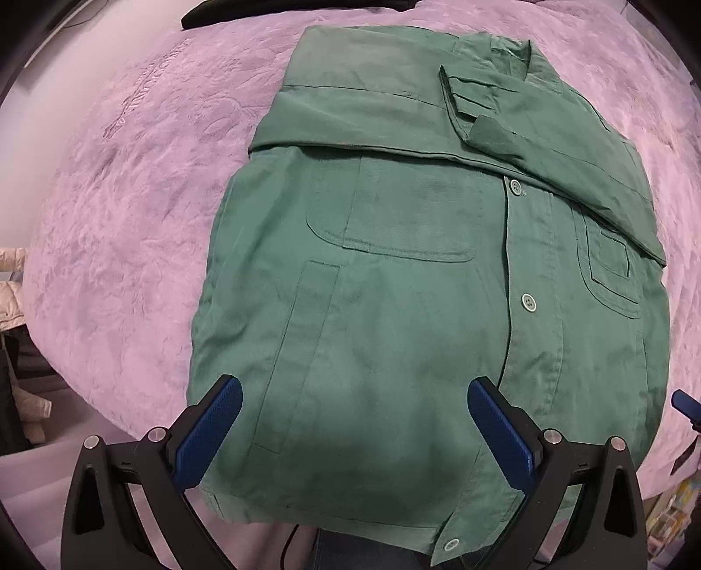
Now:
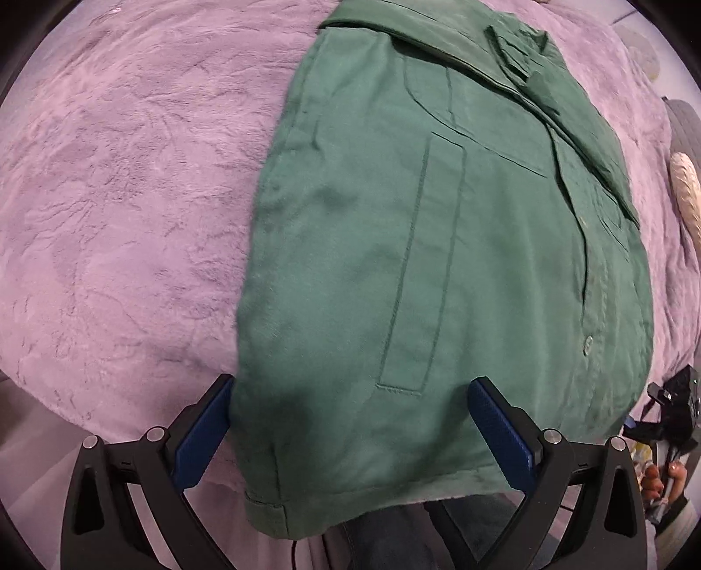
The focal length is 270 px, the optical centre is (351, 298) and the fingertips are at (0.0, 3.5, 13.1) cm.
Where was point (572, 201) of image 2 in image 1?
[511, 279]
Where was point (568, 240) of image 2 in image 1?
[472, 338]
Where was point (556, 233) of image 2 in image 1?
[451, 335]
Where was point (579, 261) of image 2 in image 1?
[489, 360]
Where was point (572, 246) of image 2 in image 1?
[479, 343]
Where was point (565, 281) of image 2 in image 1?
[461, 384]
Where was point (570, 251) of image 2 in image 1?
[474, 350]
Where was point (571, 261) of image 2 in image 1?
[475, 361]
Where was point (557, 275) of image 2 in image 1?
[448, 379]
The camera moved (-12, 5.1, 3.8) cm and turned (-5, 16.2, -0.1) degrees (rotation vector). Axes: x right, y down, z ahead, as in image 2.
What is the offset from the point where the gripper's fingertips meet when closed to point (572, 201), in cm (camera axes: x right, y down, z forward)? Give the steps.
In image 1: (511, 279)
Lens distortion: too large to triangulate
Depth ~ 16.2 cm
Right of the camera ~ 18.9 cm
Down from the camera ~ -8.3 cm
Offset = (right, down, depth) - fingertips = (18.9, -8.3, 16.2) - (0.0, 3.5, 13.1) = (18.9, -11.8, 3.1) cm
Is that point where the fingertips would close? no
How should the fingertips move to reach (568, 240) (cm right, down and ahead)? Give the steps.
In image 1: (472, 338)
Lens distortion: too large to triangulate
Depth ~ 14.3 cm
Right of the camera ~ 15.4 cm
Down from the camera ~ -4.1 cm
Offset = (right, down, depth) - fingertips = (15.4, -4.1, 14.3) - (0.0, 3.5, 13.1) = (15.4, -7.6, 1.2) cm
Is that point where the fingertips would close? no
